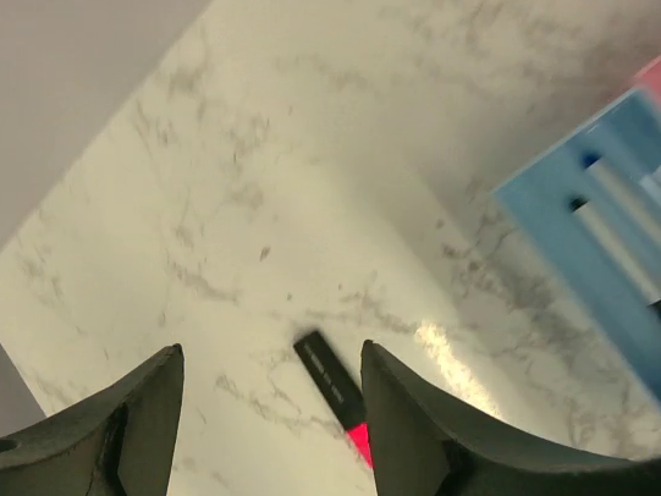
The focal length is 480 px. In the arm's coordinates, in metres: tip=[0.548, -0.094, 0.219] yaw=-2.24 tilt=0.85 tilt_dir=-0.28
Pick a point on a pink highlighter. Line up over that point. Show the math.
Pink highlighter: pixel (320, 359)
Spot straight below the gripper: (389, 292)
Offset right in the image ≈ -0.046 m
Offset up in the image ≈ -0.049 m
Image right, in the arm's axes = (cos(yaw), sin(yaw)) = (cos(-2.24), sin(-2.24)) = (-0.620, -0.784)
Image up, in the arm's axes = (-sin(yaw), cos(yaw)) = (0.784, -0.620)
Move = offset right * image right + offset up * image up = -0.046 * (-0.620, -0.784) + (-0.049) * (0.784, -0.620) = (-0.010, 0.066) m
New position = tip + move = (0.548, -0.094) + (-0.010, 0.066) = (0.538, -0.028) m
Distance to move = sqrt((-0.010)^2 + 0.066^2) = 0.067 m
Lined up before moving (within 0.02 m)? 0.067 >= 0.02, so no
